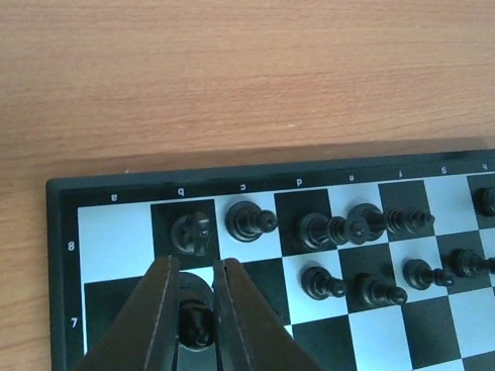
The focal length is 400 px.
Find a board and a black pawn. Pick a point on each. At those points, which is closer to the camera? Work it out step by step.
Board: at (454, 333), depth ≈ 20.8 cm
Black pawn: at (319, 284), depth ≈ 18.8 cm
Comparison: 18.8 < 20.8
Closer: black pawn
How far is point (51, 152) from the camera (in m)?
0.20
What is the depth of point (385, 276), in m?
0.21
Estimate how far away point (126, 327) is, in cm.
6.2
